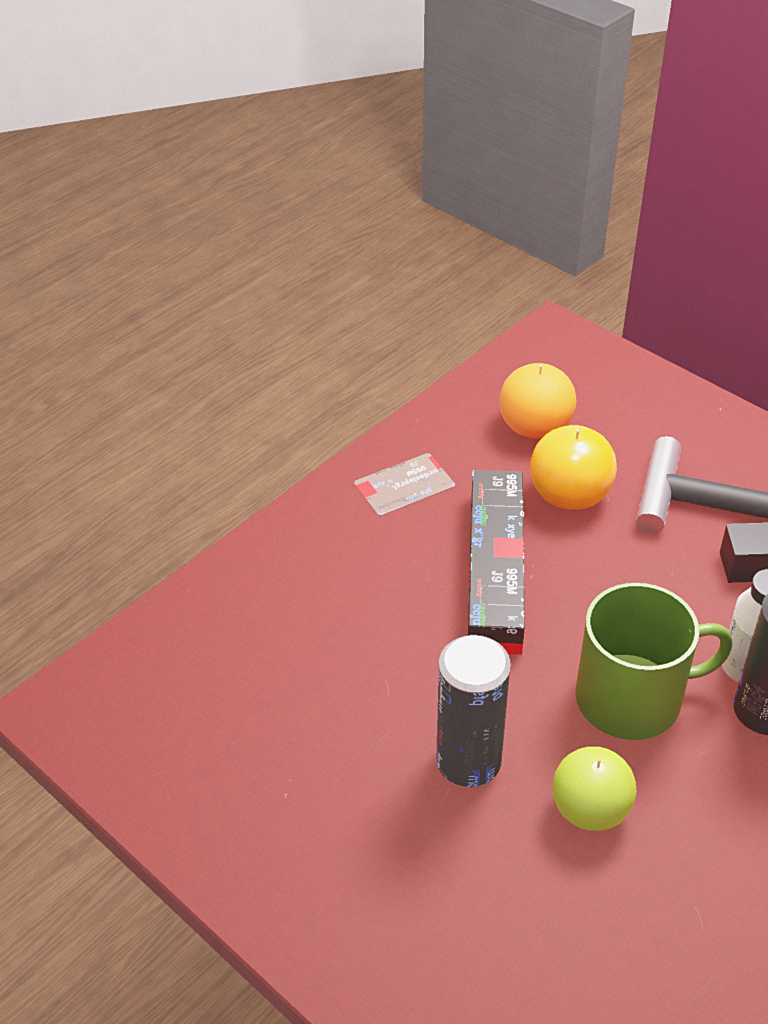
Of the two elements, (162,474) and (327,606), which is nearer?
(327,606)

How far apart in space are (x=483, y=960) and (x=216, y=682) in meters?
0.332

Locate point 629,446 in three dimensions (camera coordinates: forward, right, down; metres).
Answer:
(1.346, 0.248, -0.066)

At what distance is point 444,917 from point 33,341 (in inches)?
80.64

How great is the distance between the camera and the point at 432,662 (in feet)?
3.796

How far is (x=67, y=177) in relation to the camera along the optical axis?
321.2cm

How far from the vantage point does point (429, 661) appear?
3.799ft

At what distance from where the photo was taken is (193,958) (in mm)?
1821

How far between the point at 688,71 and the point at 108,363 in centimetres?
155.7

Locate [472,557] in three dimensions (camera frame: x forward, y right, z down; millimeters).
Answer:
(1192, 79, 41)

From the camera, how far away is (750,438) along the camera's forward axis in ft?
4.437

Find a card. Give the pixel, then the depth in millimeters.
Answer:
[404, 484], 1310 millimeters

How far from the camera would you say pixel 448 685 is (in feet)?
3.225

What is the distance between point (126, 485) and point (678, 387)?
52.06 inches

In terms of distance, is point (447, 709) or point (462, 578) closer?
point (447, 709)

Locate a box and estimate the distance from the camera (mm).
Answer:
[497,559], 1190 mm

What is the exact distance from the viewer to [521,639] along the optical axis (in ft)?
3.760

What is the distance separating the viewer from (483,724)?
3.294ft

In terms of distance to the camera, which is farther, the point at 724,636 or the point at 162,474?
the point at 162,474
